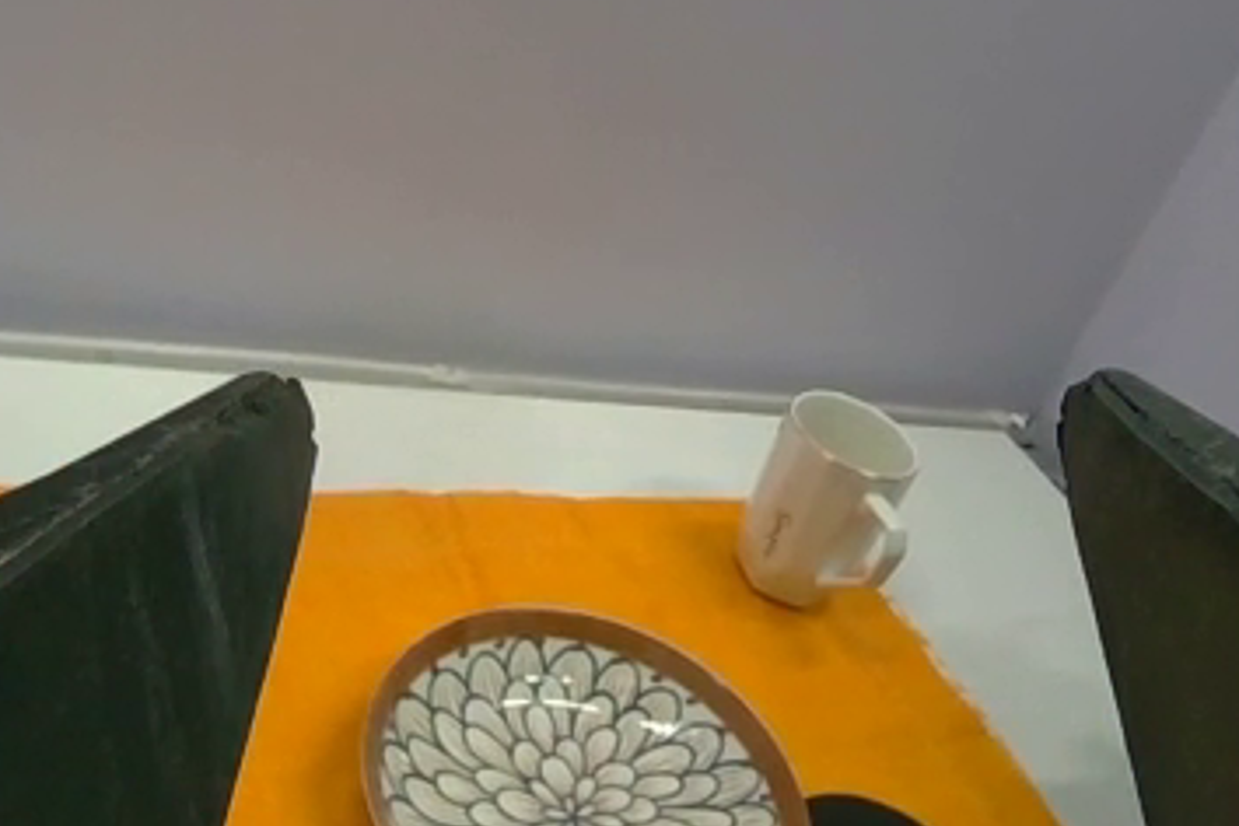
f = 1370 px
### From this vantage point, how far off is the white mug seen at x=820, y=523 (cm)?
78.3 cm

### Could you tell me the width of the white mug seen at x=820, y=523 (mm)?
90 mm

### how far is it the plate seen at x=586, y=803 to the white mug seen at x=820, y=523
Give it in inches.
8.8 in

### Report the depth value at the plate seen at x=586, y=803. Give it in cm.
61.5 cm

